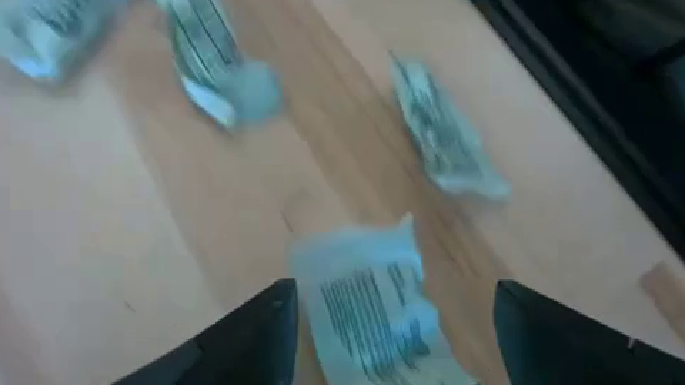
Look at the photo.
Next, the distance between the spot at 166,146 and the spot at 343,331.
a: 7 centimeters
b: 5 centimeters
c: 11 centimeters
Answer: a
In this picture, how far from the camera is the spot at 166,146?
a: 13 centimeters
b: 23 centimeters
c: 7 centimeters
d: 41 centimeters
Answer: a
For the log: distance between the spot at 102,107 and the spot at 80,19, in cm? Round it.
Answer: 3 centimeters
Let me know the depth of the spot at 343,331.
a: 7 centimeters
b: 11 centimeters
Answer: b
